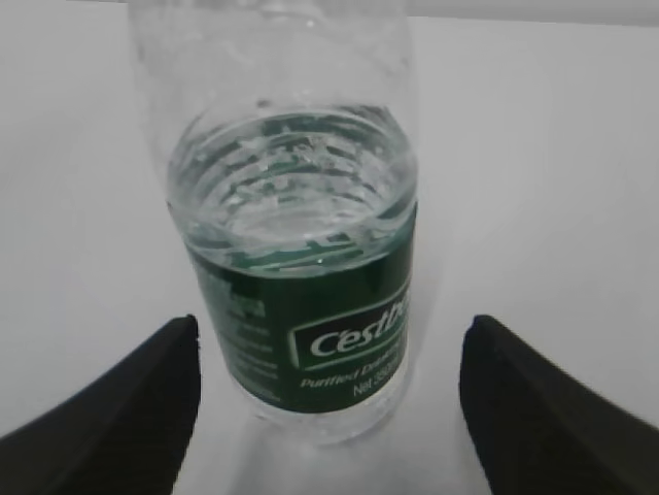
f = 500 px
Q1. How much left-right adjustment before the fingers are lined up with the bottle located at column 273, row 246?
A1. Left 1.1 centimeters.

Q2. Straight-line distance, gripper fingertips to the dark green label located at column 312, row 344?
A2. About 0.4 centimeters.

